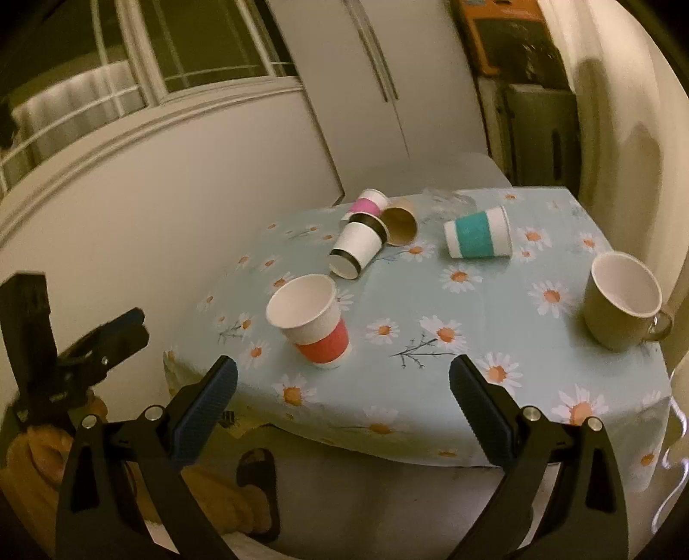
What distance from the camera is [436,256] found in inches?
15.00

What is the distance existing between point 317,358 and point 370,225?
223 millimetres

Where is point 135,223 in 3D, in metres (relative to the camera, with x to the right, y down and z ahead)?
(-0.623, -0.187, 0.603)

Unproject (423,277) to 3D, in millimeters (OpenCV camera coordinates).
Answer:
(115, -12, 357)

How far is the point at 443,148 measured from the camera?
1.350m

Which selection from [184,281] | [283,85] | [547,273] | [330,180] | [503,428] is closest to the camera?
[503,428]

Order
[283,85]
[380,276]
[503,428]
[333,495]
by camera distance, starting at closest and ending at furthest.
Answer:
[503,428], [380,276], [333,495], [283,85]

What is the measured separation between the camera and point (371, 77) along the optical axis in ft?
3.862

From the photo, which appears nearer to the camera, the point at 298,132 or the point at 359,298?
the point at 359,298

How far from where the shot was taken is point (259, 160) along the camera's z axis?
1.097m

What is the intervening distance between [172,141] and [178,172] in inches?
4.83

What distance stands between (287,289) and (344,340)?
8.3cm

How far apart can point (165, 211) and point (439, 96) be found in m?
1.466

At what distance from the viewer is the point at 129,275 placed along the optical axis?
59.6cm

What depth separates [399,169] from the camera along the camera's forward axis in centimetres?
87.5

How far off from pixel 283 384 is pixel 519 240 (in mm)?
397

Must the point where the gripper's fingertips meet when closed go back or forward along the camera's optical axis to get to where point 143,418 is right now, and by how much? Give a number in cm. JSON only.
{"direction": "back", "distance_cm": 7.2}

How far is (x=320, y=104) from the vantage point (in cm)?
139.2

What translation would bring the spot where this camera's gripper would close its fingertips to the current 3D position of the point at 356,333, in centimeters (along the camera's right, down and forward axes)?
(1.8, 2.2, 19.0)

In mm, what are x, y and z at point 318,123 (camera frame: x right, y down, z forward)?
(-155, -1096, 1540)

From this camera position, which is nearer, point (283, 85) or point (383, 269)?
point (383, 269)

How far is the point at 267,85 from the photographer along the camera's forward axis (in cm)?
106.7

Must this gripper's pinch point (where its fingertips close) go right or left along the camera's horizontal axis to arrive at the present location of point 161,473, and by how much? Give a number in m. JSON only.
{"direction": "left", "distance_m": 0.046}

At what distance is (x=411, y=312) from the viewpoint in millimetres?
317

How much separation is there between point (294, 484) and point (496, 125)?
5.528 ft

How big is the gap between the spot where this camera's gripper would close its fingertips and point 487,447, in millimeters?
81
